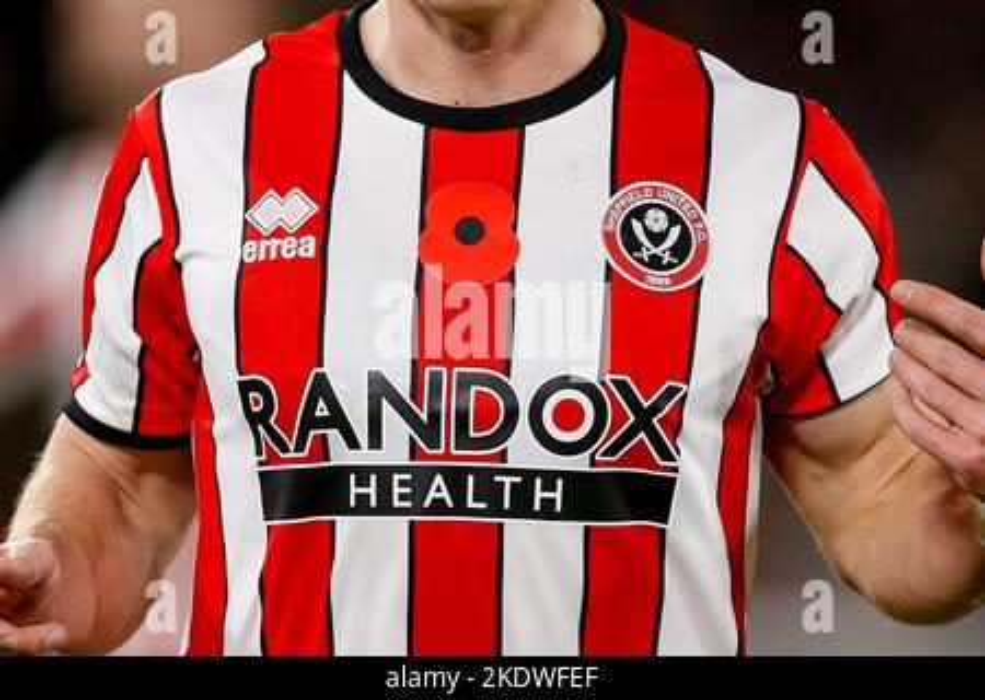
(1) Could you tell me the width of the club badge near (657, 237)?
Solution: 7 cm
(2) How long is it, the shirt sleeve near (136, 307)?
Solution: 24 cm
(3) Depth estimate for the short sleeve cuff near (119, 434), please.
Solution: 185 cm
